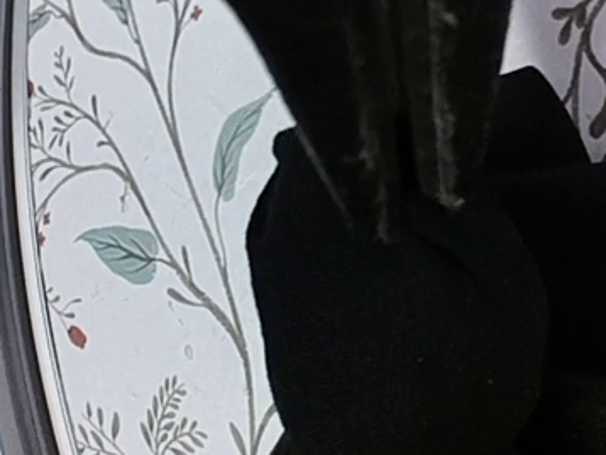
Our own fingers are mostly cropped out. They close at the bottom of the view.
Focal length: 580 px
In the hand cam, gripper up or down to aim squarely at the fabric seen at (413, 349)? up
